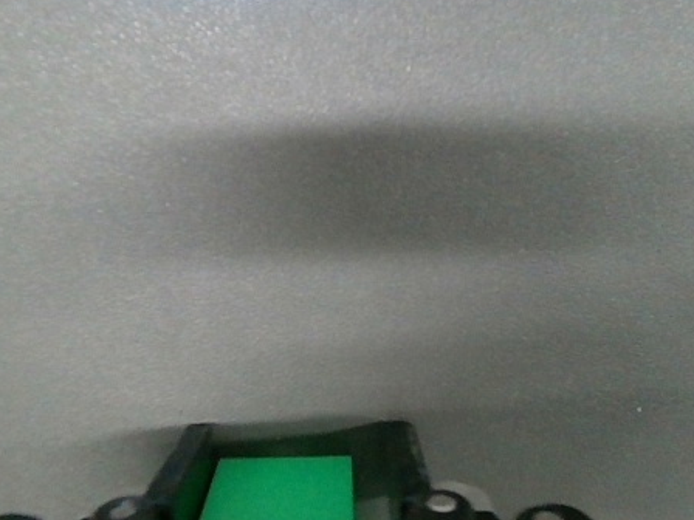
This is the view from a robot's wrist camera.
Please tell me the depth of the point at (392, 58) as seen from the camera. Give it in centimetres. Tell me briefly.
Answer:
The point at (392, 58) has a depth from the camera of 12.8 centimetres.
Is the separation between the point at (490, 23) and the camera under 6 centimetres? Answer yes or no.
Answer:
No
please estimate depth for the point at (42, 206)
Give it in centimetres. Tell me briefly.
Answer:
The camera is separated from the point at (42, 206) by 13.6 centimetres.
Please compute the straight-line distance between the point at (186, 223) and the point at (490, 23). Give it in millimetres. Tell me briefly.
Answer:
The point at (186, 223) and the point at (490, 23) sit about 80 millimetres from each other.
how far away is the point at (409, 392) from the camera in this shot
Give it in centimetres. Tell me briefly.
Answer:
In camera coordinates, the point at (409, 392) has a depth of 14.8 centimetres.
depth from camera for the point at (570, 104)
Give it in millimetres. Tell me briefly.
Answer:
The camera is separated from the point at (570, 104) by 131 millimetres.
